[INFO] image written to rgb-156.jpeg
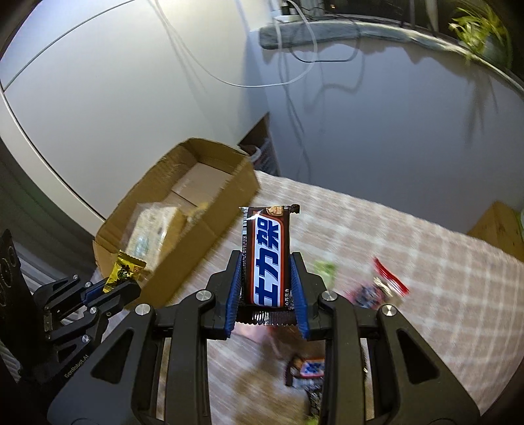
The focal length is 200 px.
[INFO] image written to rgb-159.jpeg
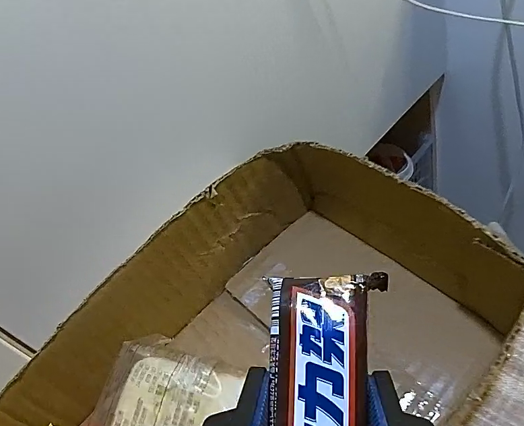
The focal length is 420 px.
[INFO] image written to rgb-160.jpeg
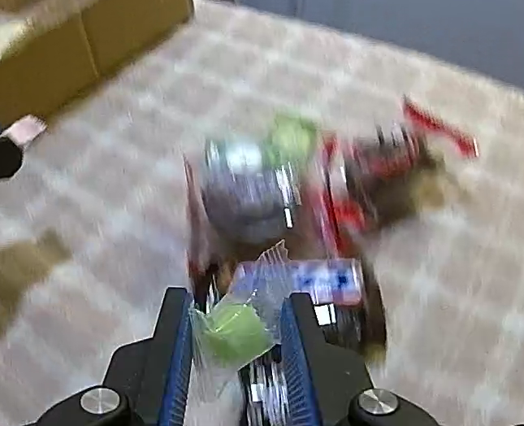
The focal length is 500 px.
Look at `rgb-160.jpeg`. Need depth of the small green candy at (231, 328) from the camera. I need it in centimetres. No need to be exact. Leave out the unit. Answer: 12
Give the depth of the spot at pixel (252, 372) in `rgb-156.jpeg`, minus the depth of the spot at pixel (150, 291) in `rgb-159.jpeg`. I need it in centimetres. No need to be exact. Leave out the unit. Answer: -7
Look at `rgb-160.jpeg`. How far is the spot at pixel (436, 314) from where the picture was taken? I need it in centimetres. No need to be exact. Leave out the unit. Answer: 21
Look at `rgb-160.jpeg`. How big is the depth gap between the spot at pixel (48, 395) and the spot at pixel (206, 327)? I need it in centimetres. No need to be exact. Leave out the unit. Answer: 7
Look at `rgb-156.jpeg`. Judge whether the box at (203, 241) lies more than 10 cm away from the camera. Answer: Yep.
